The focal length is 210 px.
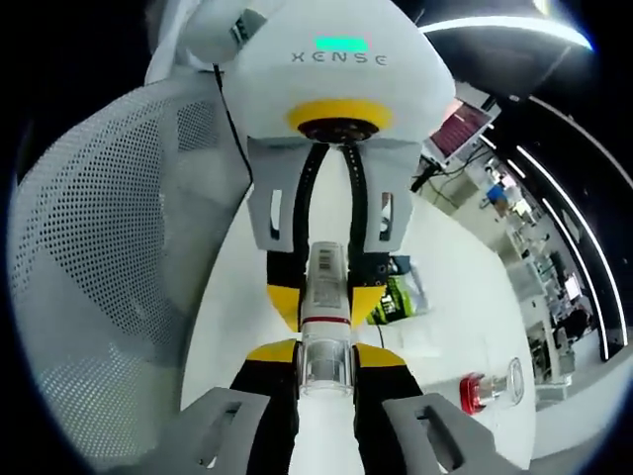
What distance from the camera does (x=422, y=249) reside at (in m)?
0.442

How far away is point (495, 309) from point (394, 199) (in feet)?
2.238

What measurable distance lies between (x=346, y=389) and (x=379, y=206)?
9.6 centimetres

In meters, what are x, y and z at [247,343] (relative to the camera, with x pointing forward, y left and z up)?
(0.183, 0.079, -0.095)

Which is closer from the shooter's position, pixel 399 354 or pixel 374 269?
pixel 374 269

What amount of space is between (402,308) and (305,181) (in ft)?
0.872

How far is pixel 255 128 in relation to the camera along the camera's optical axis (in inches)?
2.40

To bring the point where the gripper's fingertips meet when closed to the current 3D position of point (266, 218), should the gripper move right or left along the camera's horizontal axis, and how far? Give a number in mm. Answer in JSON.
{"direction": "left", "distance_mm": 45}

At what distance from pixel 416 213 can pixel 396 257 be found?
0.797 feet

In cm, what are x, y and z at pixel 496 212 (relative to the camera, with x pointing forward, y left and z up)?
(203.2, -215.5, 45.6)

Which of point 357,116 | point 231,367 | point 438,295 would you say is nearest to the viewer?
point 357,116

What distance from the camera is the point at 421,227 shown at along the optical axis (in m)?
0.505

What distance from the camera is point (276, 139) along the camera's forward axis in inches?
3.41

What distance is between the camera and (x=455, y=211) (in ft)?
8.839

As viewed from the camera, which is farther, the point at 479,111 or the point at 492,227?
the point at 492,227

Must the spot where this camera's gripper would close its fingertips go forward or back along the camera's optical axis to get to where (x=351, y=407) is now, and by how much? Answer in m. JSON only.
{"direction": "forward", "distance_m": 0.057}

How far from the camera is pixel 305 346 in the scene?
0.107 metres

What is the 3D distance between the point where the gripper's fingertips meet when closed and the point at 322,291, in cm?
3.2

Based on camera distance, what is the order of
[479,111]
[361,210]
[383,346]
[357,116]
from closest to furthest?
[357,116] → [361,210] → [383,346] → [479,111]

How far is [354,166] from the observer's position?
102 millimetres

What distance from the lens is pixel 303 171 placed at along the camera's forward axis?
0.102 meters

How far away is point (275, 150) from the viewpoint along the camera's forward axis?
0.093 m

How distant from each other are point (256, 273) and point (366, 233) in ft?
0.533

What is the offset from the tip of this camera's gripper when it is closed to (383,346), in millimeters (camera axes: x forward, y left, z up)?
(88, -52, -58)

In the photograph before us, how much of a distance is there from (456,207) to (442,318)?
3402 millimetres

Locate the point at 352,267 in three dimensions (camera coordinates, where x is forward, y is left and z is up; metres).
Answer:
(0.125, -0.015, -0.012)
